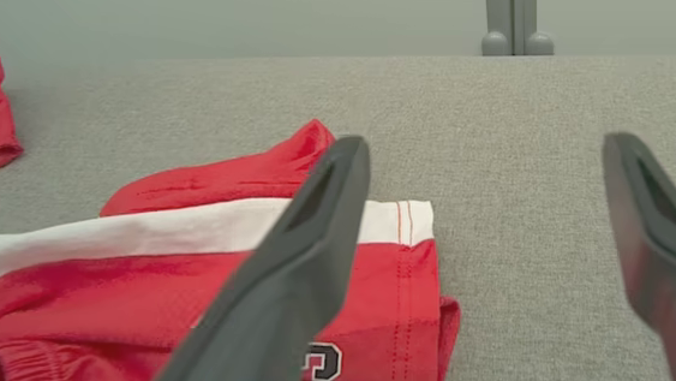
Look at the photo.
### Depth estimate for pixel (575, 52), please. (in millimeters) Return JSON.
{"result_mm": 804}

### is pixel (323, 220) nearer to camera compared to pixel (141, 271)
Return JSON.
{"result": true}

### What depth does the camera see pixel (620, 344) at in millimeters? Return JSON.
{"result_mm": 255}

